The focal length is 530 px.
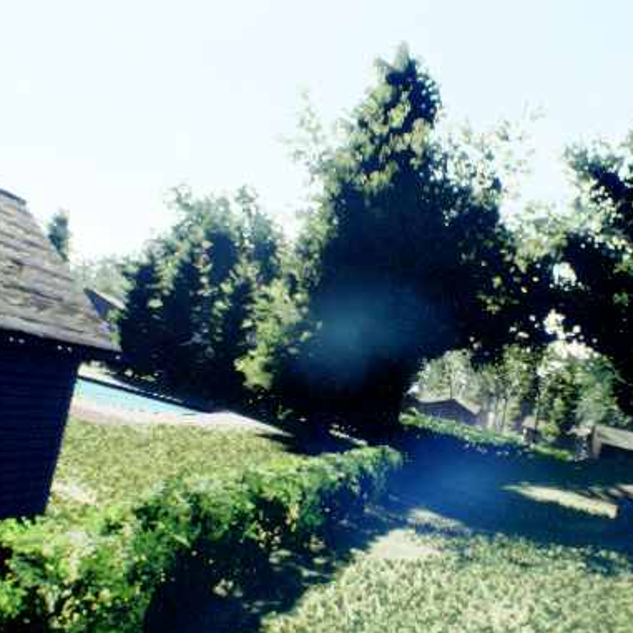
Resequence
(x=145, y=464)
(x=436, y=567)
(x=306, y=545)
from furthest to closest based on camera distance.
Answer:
(x=145, y=464) > (x=306, y=545) > (x=436, y=567)

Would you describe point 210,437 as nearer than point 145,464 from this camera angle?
No

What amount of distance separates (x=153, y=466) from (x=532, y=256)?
41587 mm

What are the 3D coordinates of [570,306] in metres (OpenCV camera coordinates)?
(23.36, -0.87, 46.72)

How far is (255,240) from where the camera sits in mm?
75888

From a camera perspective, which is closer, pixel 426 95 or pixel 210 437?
pixel 210 437

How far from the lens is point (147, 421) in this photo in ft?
85.0

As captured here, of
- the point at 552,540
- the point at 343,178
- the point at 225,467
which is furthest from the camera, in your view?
the point at 343,178

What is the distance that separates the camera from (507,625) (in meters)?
7.46

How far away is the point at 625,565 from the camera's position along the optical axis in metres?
11.7

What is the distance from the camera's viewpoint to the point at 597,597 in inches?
340

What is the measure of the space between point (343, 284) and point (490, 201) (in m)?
9.44

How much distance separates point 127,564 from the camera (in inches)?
229

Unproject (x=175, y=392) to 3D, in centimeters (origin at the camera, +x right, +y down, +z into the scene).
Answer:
(-1127, 655, 4496)

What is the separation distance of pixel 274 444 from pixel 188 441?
6.04 m

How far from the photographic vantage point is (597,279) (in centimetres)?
4497

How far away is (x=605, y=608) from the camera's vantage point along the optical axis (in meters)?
8.12

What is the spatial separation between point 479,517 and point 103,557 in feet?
52.4

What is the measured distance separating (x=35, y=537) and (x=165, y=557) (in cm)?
156

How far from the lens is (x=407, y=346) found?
3283cm

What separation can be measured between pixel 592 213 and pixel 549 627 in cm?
4500

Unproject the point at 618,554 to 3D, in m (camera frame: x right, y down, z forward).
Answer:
(8.64, 6.76, 13.37)

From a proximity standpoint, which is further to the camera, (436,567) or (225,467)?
(225,467)
